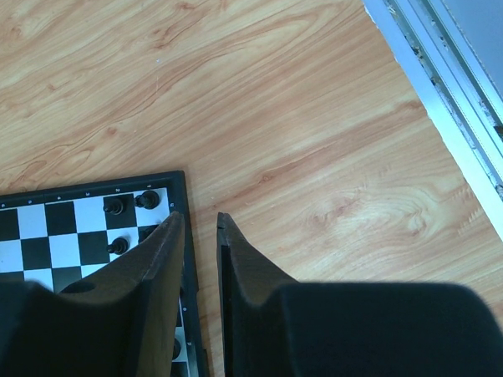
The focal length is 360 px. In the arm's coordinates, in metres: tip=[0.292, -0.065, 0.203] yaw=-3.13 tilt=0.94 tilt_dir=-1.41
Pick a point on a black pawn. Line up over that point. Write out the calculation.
Black pawn: at (147, 201)
Spot straight below the gripper: (248, 207)
Offset right in the picture: about -0.088 m
Offset up in the picture: about 0.005 m
Picture right, in the arm's axes = (cos(yaw), sin(yaw)) = (cos(-3.13), sin(-3.13)) = (-1.000, -0.012)
Picture up, in the arm's axes = (-sin(yaw), cos(yaw)) = (0.012, -1.000)
Move = offset right * picture right + offset up * picture up = -0.088 * (-1.000, -0.012) + 0.005 * (0.012, -1.000) = (0.088, -0.004) m
New position = tip + move = (0.292, -0.065) + (0.088, -0.004) = (0.380, -0.069) m
Distance to move = sqrt(0.088^2 + (-0.004)^2) = 0.088 m
Lined up before moving (within 0.02 m)? 0.088 >= 0.02, so no
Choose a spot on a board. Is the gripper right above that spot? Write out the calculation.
Board: at (51, 230)
Spot straight below the gripper: (248, 207)
Offset right in the picture: about -0.192 m
Offset up in the picture: about -0.025 m
Picture right, in the arm's axes = (cos(yaw), sin(yaw)) = (cos(-3.13), sin(-3.13)) = (-1.000, -0.012)
Picture up, in the arm's axes = (-sin(yaw), cos(yaw)) = (0.012, -1.000)
Move = offset right * picture right + offset up * picture up = -0.192 * (-1.000, -0.012) + (-0.025) * (0.012, -1.000) = (0.192, 0.027) m
New position = tip + move = (0.292, -0.065) + (0.192, 0.027) = (0.484, -0.038) m
Distance to move = sqrt(0.192^2 + 0.027^2) = 0.194 m
Lined up (within 0.02 m)? 0.194 >= 0.02, so no
